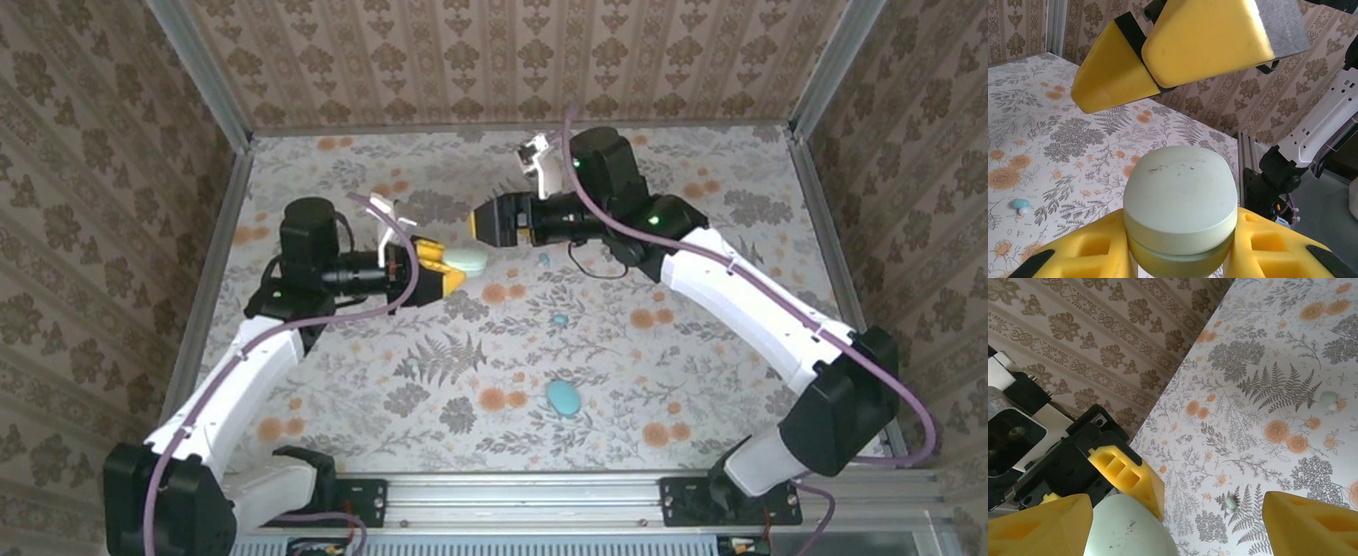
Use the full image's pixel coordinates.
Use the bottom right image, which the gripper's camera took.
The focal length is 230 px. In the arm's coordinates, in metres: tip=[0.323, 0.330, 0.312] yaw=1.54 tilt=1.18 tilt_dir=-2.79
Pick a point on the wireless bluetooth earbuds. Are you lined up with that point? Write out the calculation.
Wireless bluetooth earbuds: pixel (1329, 399)
Spot straight below the gripper: (1340, 541)
Gap right in the image ~ 0.057 m, ignoring height (the point only appears left of the landing spot because of the viewpoint)
Gap up in the image ~ 0.184 m
Image right, in the arm's axes = (cos(yaw), sin(yaw)) = (cos(1.54), sin(1.54)) = (0.031, 1.000)
Image up, in the arm's axes = (-sin(yaw), cos(yaw)) = (-1.000, 0.031)
Move = gap right * image right + gap up * image up = 0.057 * (0.031, 1.000) + 0.184 * (-1.000, 0.031) = (-0.182, 0.063) m
New position = tip + move = (0.323, 0.330) + (-0.182, 0.063) = (0.141, 0.393) m
Distance to move = sqrt((-0.182)**2 + 0.063**2) = 0.193 m
Lined up (within 0.02 m)? 0.193 >= 0.02, so no
